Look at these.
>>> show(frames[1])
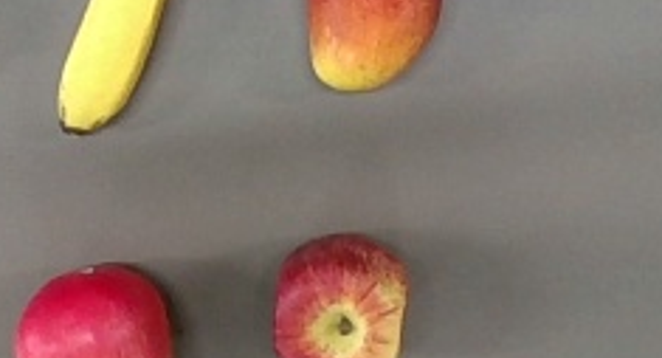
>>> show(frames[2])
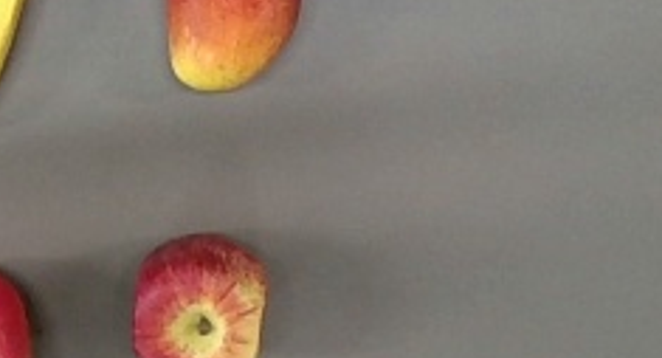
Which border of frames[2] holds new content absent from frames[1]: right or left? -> Right
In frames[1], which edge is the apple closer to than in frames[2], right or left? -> Right
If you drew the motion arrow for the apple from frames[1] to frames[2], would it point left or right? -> Left
